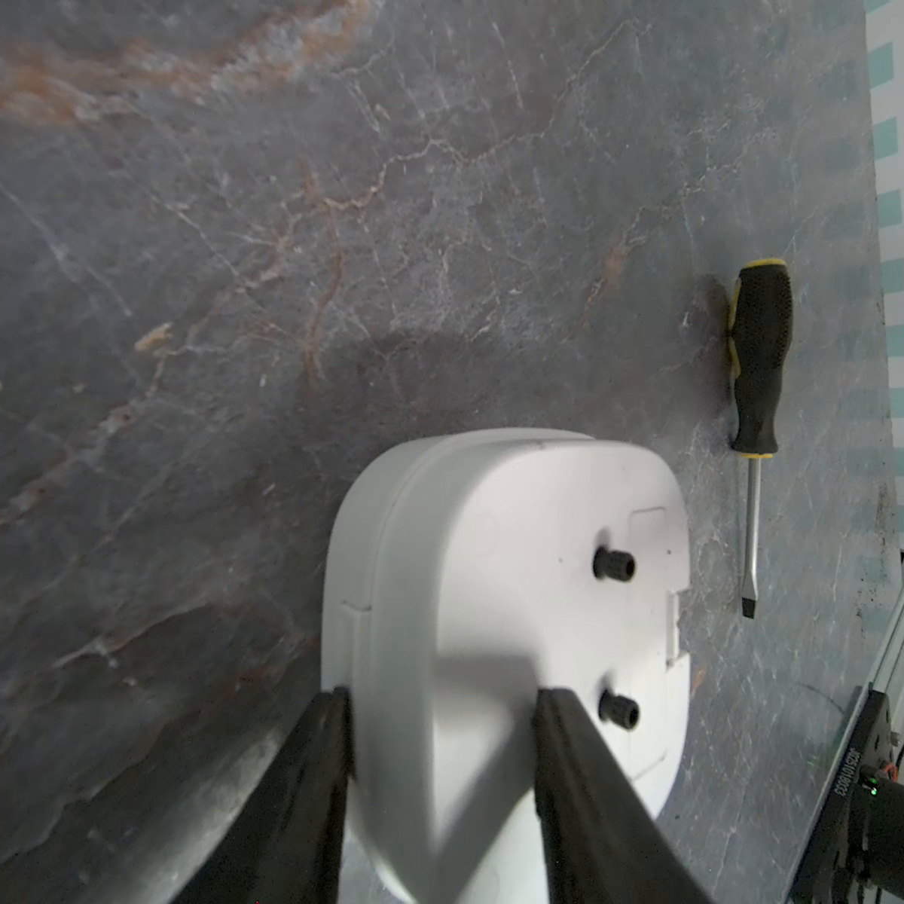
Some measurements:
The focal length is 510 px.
Before approaching the screwdriver at (x=761, y=303), how far must I move horizontally and vertically to be lined up?
142 millimetres right and 38 millimetres up in the gripper frame.

Compute the x-y correction (end-effector frame, no approach) needed to point the gripper at the black knob at (x=611, y=560).
Just 36 millimetres right and 20 millimetres up.

After a 400 millimetres push forward along its pointing axis, is the end effector still shy of the screwdriver at (x=761, y=303)?
nope

If the gripper moves 10 millimetres in the direction it points, is it still short of the black knob at (x=611, y=560), or not?
yep

